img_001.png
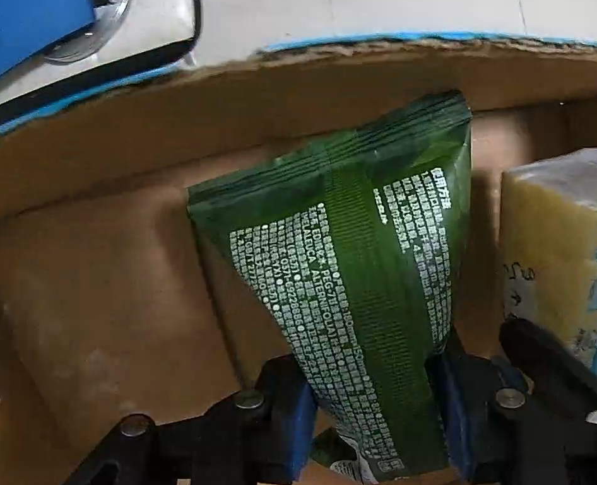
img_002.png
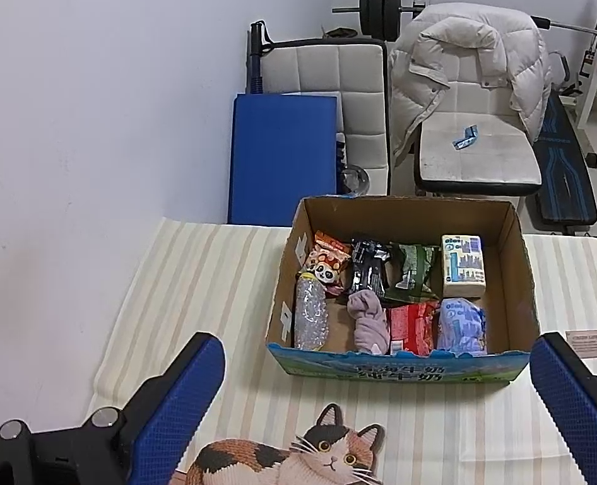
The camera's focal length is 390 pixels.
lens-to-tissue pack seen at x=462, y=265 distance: 54.4 centimetres
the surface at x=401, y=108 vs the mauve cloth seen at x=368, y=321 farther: the surface at x=401, y=108
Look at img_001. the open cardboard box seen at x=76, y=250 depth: 15.8 centimetres
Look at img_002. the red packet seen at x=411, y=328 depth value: 51.3 centimetres
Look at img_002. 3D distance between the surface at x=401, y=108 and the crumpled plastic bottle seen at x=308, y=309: 108.6 centimetres
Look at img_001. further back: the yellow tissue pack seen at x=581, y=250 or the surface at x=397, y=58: the yellow tissue pack seen at x=581, y=250
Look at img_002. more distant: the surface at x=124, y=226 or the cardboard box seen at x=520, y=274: the surface at x=124, y=226
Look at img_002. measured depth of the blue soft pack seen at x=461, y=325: 49.0 centimetres
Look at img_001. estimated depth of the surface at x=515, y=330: 10.3 centimetres
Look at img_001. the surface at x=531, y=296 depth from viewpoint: 11.0 centimetres
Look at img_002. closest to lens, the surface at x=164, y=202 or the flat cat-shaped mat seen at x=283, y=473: the flat cat-shaped mat seen at x=283, y=473
